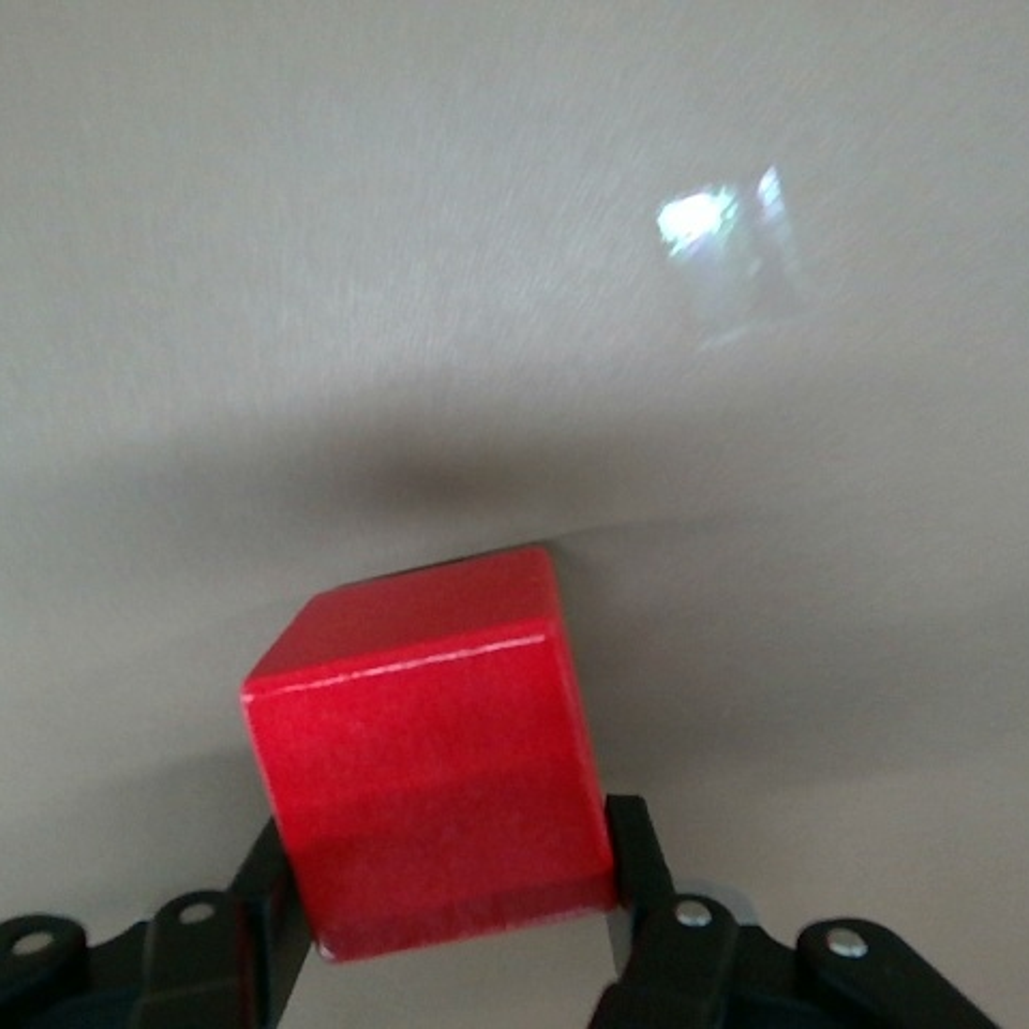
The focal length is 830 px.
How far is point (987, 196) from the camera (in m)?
0.163
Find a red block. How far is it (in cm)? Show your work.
Position in the image: (412, 712)
Endpoints: (268, 793), (582, 724)
Span in pixels = sqrt((582 - 268)**2 + (793 - 724)**2) = 321 px
Actual span ~ 4.9 cm
Distance from the camera = focal length * actual span / span in pixels = 830 * 4.9 / 321 = 12.7 cm
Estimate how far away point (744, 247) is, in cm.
16.4
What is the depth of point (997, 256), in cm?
16.5
